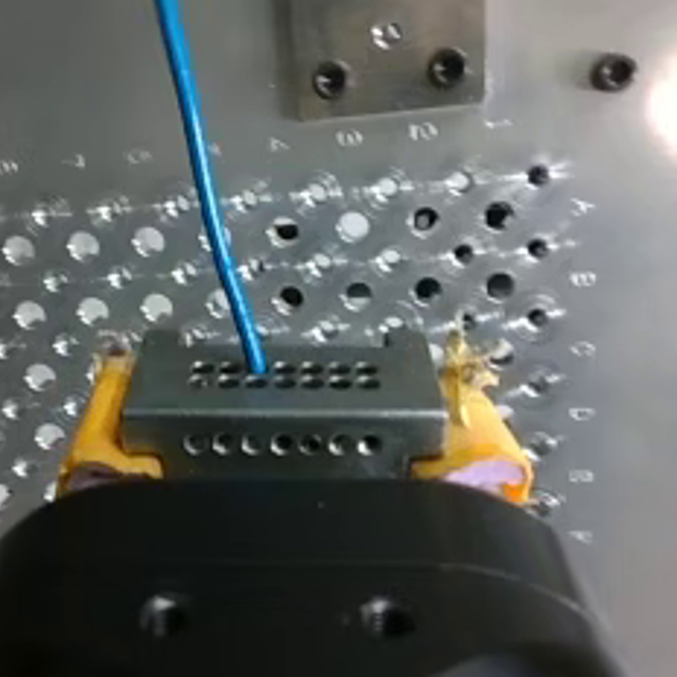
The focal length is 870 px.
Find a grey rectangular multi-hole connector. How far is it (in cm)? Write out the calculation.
Location: (339, 415)
Endpoints: (126, 405), (442, 405)
Span in the image = 442 − 126 = 316 px
Actual span ≈ 4.2 cm
Depth = focal length × actual span / span in the image = 870 × 4.2 / 316 = 11.6 cm
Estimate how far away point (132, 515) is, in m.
0.08
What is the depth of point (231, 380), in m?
0.12
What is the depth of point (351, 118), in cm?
24.1
